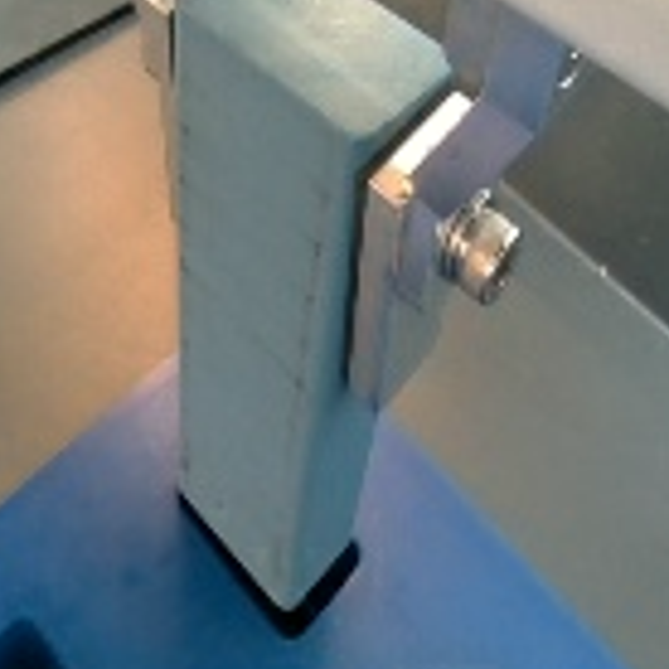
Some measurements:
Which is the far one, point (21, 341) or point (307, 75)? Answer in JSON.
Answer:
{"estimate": "point (21, 341)"}
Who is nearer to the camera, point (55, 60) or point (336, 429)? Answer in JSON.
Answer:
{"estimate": "point (336, 429)"}
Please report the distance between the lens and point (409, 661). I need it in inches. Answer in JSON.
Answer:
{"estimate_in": 7.0}
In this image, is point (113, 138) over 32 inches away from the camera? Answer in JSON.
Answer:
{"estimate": false}
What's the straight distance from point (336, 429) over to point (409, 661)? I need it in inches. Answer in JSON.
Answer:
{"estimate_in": 2.4}
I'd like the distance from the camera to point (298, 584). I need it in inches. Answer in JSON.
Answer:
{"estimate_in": 6.5}
